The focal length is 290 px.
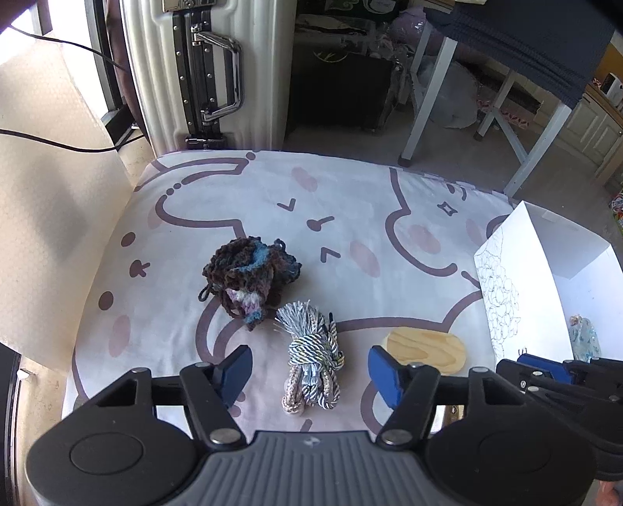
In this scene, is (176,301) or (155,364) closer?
(155,364)

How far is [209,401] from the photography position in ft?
0.244

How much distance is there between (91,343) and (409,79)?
40.60 inches

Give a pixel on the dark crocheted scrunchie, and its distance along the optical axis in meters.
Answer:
(249, 276), 0.242 meters

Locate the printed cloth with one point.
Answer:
(273, 195)

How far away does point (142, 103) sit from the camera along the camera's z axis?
334 mm

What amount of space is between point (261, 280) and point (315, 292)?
0.069 m

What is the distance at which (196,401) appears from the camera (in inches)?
2.90

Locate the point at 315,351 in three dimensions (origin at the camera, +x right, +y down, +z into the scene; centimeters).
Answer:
(0.5, 5.6, 24.0)

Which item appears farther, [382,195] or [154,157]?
[154,157]

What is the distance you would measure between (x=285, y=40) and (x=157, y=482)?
538 millimetres

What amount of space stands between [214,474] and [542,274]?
1.000 ft

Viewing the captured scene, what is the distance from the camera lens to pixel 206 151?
1.289 feet

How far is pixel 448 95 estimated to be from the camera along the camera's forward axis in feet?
2.484

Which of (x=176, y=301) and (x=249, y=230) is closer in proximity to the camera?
(x=176, y=301)

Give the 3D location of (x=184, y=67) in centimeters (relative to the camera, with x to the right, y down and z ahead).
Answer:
(-17.4, -29.8, 28.9)

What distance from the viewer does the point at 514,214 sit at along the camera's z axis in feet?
0.876

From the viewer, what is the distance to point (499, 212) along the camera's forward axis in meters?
0.414

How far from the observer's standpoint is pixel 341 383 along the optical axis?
260 millimetres
